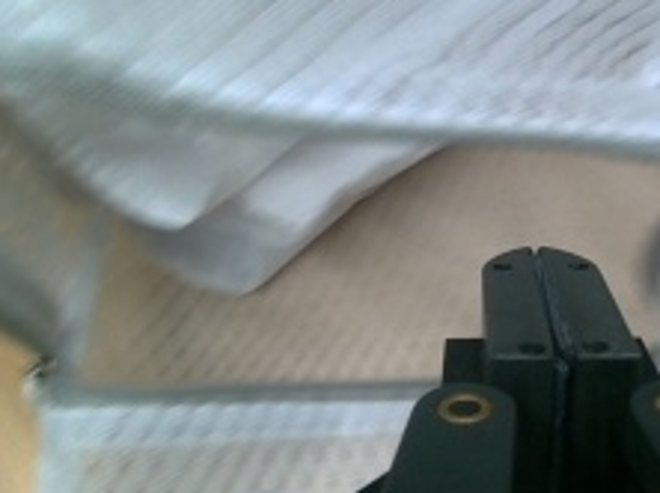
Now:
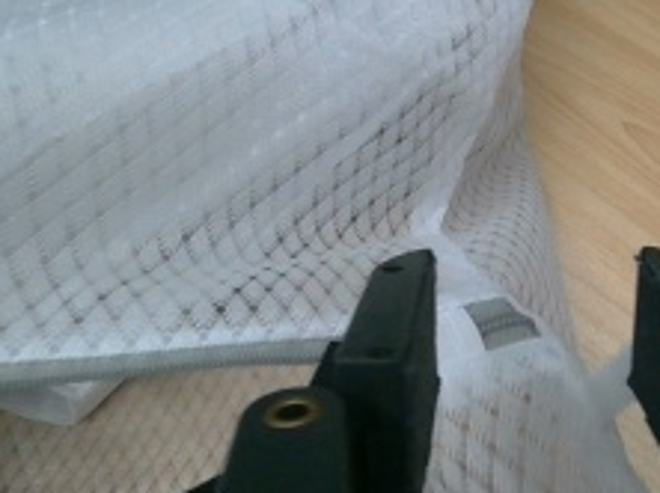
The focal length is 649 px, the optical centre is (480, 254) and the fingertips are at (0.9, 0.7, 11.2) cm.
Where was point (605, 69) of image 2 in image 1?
out of view
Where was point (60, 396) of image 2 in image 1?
[251, 244]
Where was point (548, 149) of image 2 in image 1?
out of view
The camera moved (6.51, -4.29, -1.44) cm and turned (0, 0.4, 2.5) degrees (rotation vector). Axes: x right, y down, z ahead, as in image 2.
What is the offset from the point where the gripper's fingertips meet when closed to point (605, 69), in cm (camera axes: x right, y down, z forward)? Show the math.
In image 1: out of view, so can't triangulate
Estimated depth: about 29.5 cm
Right of the camera = (x - centre x) * depth / focal length = (605 - 480) * 29.5 / 649 = 5.7 cm
Down from the camera = (y - centre y) * depth / focal length = (69 - 254) * 29.5 / 649 = -8.4 cm
Offset = (right, down, depth) - fingertips = (5.7, -8.4, 29.5) - (0.9, 0.7, 11.2) = (4.8, -9.1, 18.3) cm
Between the fingers? no
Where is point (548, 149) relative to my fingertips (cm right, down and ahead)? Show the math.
In image 1: out of view, so can't triangulate
Estimated depth: about 27.3 cm
Right of the camera = (x - centre x) * depth / focal length = (548 - 480) * 27.3 / 649 = 2.9 cm
Down from the camera = (y - centre y) * depth / focal length = (149 - 254) * 27.3 / 649 = -4.4 cm
Offset = (right, down, depth) - fingertips = (2.9, -4.4, 27.3) - (0.9, 0.7, 11.2) = (2.0, -5.1, 16.1) cm
Between the fingers? no
